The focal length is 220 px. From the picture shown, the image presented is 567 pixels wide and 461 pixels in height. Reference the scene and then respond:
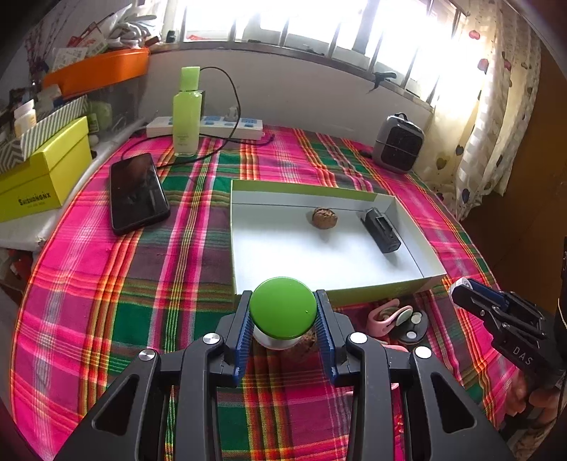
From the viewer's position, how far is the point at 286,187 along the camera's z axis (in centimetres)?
25.6

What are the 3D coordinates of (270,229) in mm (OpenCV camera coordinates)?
(-14, -13, 242)

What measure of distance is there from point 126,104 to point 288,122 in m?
0.464

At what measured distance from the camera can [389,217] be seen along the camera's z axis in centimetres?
30.9

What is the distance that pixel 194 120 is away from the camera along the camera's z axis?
0.287 metres

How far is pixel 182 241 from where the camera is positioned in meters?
0.206

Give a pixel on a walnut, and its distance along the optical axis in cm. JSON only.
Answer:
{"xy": [324, 218], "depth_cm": 24.4}

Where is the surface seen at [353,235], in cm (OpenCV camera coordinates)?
(8.9, -0.7, 26.6)

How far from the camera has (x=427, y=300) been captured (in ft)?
0.715

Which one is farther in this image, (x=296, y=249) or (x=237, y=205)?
(x=237, y=205)

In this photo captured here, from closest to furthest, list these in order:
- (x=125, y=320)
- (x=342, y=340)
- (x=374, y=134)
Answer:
1. (x=342, y=340)
2. (x=125, y=320)
3. (x=374, y=134)

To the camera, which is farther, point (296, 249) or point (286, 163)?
point (286, 163)

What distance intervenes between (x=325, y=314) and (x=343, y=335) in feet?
0.052

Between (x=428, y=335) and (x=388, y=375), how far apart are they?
19.0cm

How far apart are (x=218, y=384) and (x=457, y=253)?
412mm

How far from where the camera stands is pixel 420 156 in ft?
2.153

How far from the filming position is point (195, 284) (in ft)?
0.587

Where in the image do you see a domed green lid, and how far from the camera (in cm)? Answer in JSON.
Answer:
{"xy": [282, 307], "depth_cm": 10.0}

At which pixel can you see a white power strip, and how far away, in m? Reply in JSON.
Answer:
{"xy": [213, 126], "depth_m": 0.377}

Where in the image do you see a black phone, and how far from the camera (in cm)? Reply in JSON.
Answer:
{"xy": [136, 192], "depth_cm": 22.6}

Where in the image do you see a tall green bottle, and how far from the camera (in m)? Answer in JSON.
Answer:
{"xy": [186, 114], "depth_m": 0.270}

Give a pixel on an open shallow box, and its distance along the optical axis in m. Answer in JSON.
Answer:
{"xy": [407, 243], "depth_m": 0.272}

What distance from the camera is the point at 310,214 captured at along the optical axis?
10.80 inches
